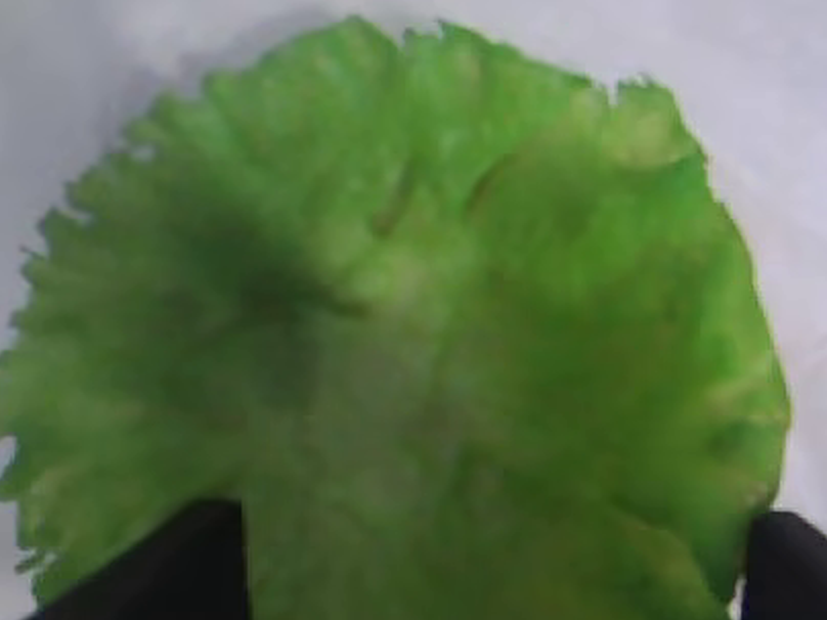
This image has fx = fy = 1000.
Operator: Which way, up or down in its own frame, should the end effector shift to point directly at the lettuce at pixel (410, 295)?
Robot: Up.
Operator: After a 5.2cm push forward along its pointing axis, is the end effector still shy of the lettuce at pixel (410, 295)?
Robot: no
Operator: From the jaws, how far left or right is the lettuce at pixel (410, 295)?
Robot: 0.5in to the left.
